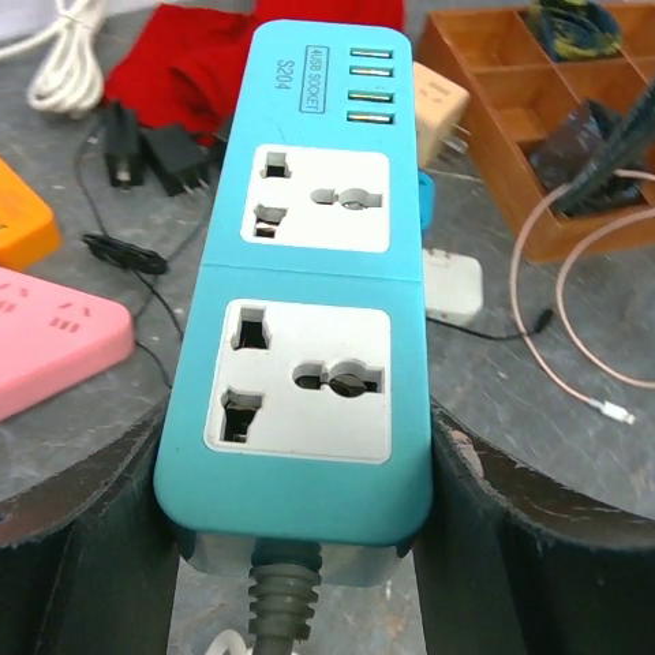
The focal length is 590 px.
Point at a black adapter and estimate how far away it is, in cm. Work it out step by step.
Position in the image: (176, 157)
Endpoints: (148, 165), (204, 153)
Size in pixels = √((204 - 148)² + (165 - 153)²) = 57 px
Physical size ≈ 4.5 cm
Depth = focal length · physical size / size in pixels = 590 · 4.5 / 57 = 46.6 cm
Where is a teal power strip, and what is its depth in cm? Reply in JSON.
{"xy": [292, 470], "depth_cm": 10.3}
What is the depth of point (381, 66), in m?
0.17
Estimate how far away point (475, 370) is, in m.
0.41
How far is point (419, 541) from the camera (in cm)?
12.1
